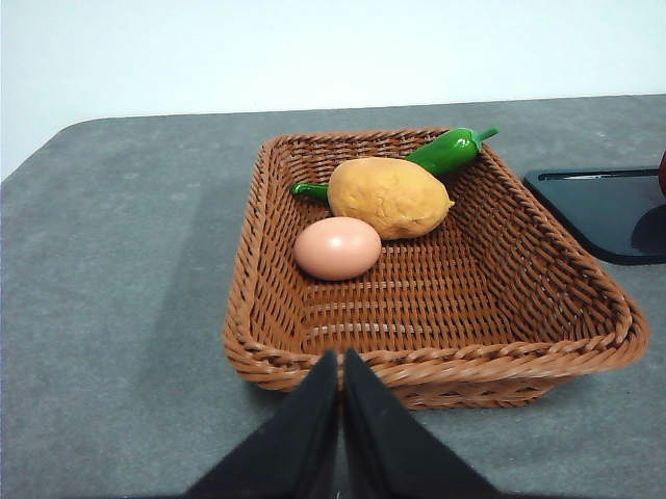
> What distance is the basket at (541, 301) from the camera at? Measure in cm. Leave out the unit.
27.6
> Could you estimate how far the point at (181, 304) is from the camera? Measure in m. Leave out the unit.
0.330
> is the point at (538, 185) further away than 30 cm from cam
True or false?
True
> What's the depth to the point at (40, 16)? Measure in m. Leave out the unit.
0.599
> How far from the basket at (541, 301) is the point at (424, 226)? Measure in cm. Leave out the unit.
10.3
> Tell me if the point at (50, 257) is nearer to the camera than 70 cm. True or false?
True
